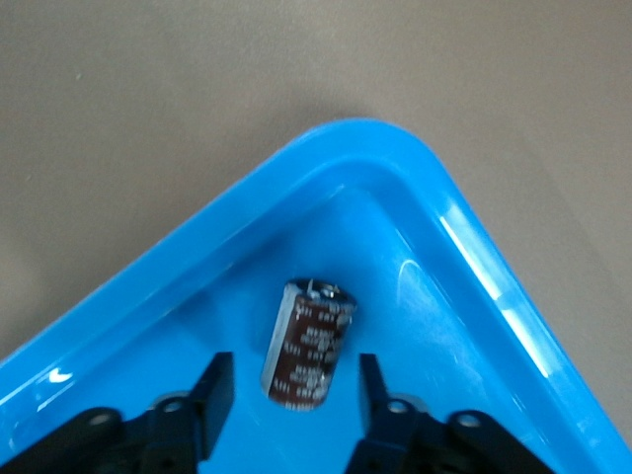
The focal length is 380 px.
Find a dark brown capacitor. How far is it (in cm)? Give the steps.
Location: (308, 344)
Endpoints: (289, 408), (324, 283)
Span in pixels = sqrt((324 - 289)**2 + (408 - 283)**2) = 130 px
Real span ~ 5.1 cm
Depth = focal length * real span / span in pixels = 380 * 5.1 / 130 = 14.9 cm
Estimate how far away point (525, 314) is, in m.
0.136
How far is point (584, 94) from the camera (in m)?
0.154
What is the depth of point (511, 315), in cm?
13.6
